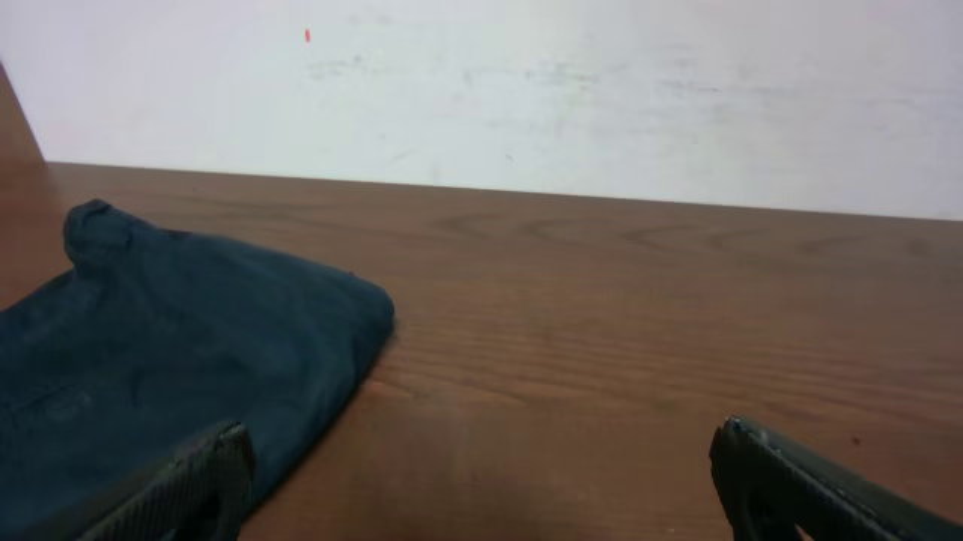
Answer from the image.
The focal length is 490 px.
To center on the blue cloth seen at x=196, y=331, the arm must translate left.
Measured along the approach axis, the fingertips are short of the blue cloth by 18 cm.
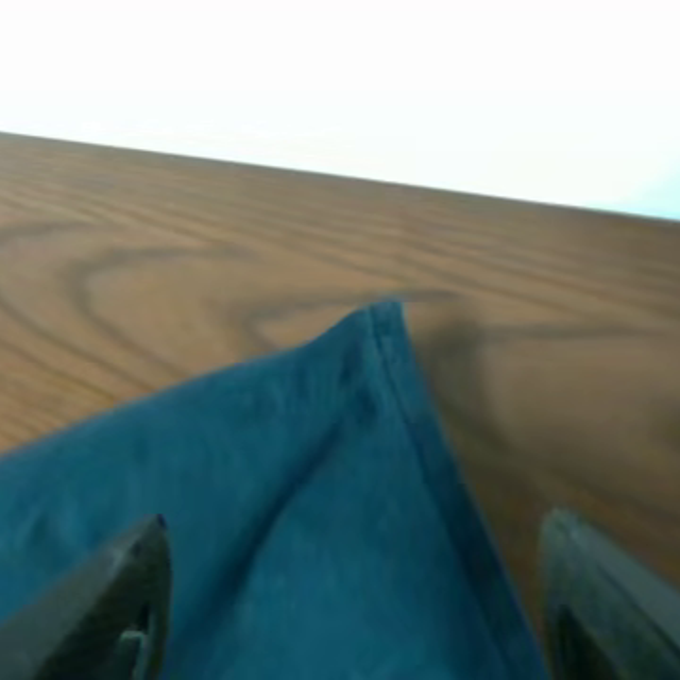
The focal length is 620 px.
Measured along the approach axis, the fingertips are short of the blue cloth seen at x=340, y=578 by 10 cm.
